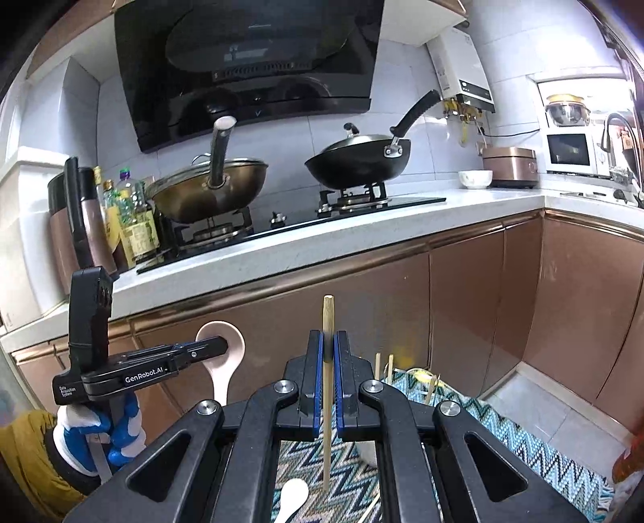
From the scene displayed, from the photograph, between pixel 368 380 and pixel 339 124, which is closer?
pixel 368 380

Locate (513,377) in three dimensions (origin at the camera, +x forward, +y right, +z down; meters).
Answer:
(0.843, 0.865, 0.484)

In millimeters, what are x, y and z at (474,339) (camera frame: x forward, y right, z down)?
(608, 421, 188)

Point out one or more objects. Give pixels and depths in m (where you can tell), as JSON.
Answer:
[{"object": "brass-coloured lidded wok", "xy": [209, 193], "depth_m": 0.472}, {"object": "single pale wooden chopstick", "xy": [328, 322], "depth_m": 0.123}, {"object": "white spoon", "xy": [293, 495]}, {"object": "teal-and-white zigzag woven cloth", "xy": [523, 434]}, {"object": "black lidded wok", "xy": [358, 160], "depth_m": 0.572}]

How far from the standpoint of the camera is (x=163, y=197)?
459mm

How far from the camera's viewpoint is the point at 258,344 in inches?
15.53

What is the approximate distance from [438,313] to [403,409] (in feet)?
1.666

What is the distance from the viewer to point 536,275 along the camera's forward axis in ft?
2.229

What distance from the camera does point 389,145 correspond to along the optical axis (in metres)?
0.536

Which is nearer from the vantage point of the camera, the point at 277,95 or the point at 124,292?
the point at 124,292

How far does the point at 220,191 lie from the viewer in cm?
48.2

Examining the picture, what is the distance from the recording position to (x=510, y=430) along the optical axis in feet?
0.921

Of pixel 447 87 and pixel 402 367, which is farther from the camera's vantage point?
pixel 447 87

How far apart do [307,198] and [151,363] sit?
875 millimetres

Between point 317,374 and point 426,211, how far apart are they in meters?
0.423

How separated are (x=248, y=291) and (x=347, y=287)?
163 mm

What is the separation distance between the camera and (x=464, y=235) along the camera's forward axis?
0.487m

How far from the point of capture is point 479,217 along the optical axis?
0.483m
